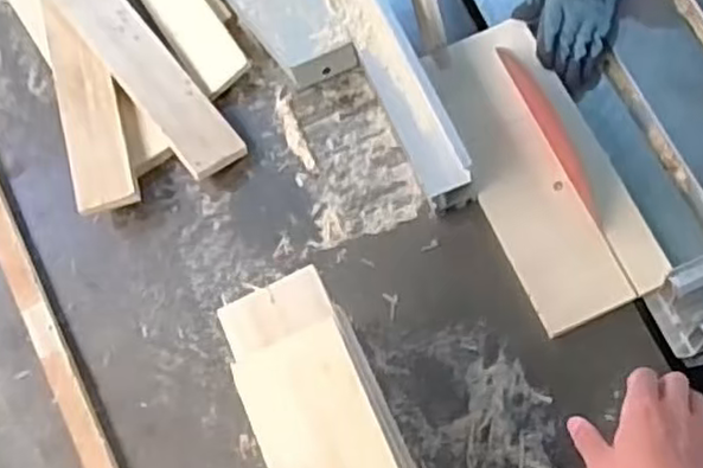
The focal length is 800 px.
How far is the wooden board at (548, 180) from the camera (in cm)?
80.9
